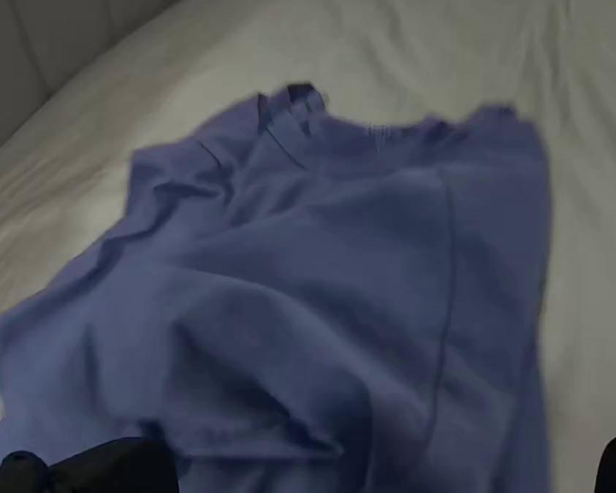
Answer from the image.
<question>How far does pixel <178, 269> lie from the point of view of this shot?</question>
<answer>206 millimetres</answer>
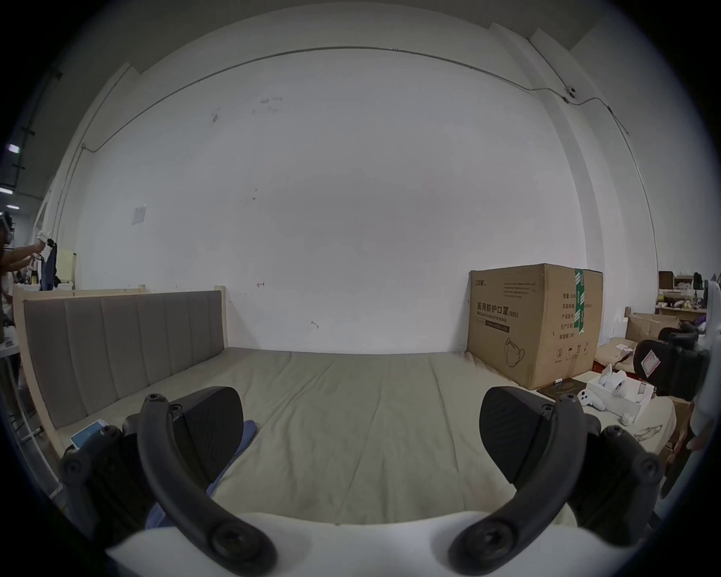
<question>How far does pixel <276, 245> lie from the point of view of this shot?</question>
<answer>1177 millimetres</answer>
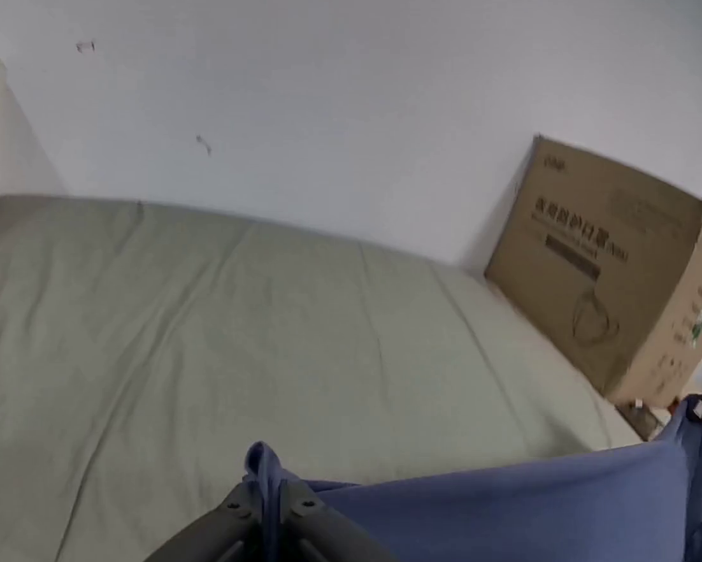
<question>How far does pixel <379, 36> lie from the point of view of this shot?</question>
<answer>800 millimetres</answer>
